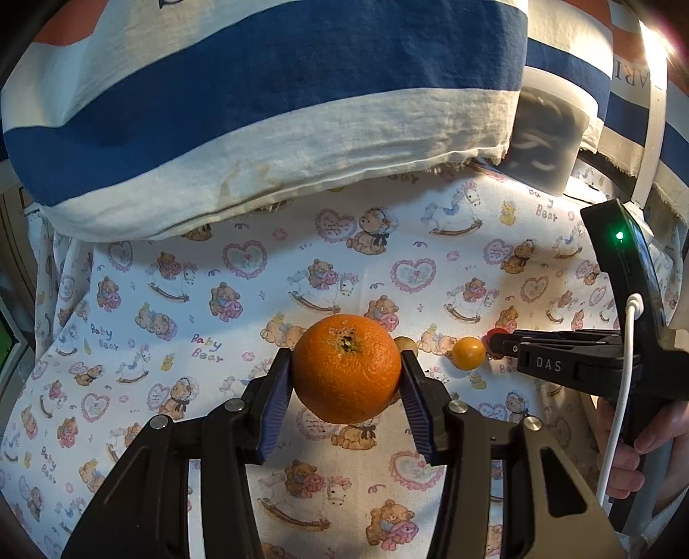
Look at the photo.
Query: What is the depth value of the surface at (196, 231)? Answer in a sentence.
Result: The surface at (196, 231) sits 17.7 cm from the camera.
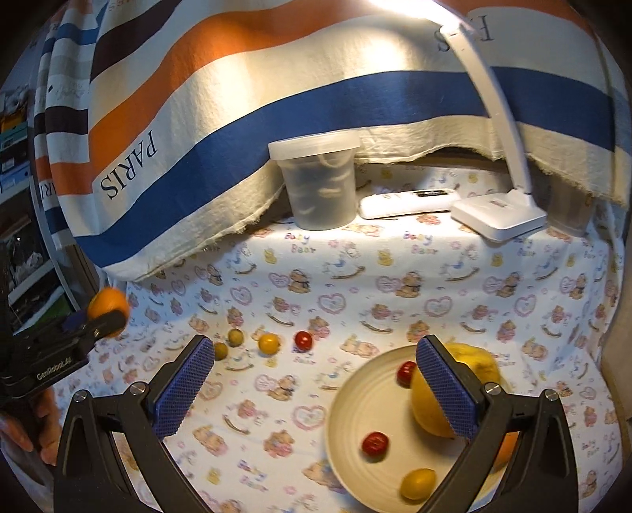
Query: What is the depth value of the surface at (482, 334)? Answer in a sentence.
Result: The surface at (482, 334) sits 25.6 cm from the camera.
